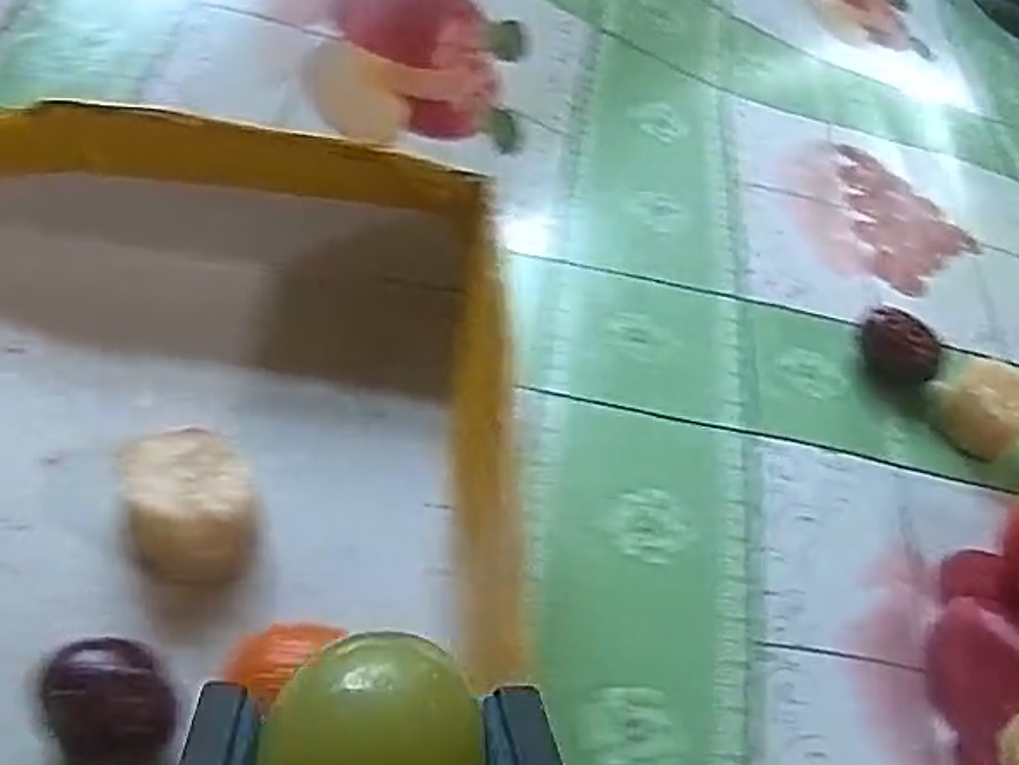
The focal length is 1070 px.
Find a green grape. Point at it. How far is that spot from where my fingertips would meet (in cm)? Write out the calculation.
Where the fingertips would meet: at (362, 746), depth ≈ 13.1 cm
Green grape: at (372, 739), depth ≈ 10.7 cm
Forward = object depth - fingertip depth = 10.7 - 13.1 = -2.4 cm
Right of the fingertips ≈ 0.1 cm
Down from the fingertips ≈ -0.7 cm
Distance = √(forward² + right² + down²) = √((-2.4)² + 0.1² + (-0.7)²) = 2.5 cm
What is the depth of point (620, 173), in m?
0.351
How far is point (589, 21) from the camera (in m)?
0.387
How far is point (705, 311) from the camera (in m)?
0.308
